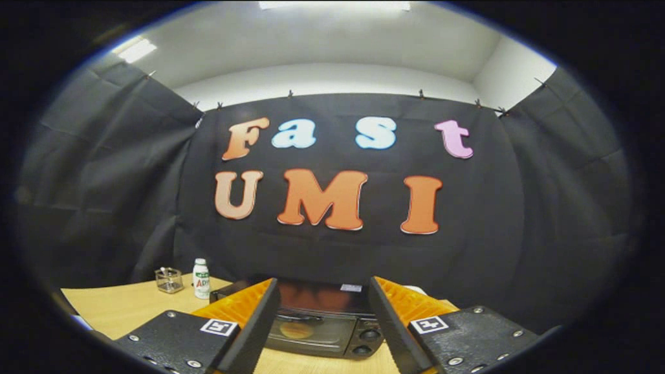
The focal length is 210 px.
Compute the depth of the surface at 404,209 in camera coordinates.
852 mm
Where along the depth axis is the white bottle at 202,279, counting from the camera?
573 mm
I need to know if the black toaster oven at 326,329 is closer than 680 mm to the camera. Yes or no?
yes
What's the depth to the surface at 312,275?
844 mm
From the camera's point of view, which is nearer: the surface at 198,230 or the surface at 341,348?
the surface at 341,348
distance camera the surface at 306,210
917 mm
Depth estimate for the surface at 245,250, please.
925 mm
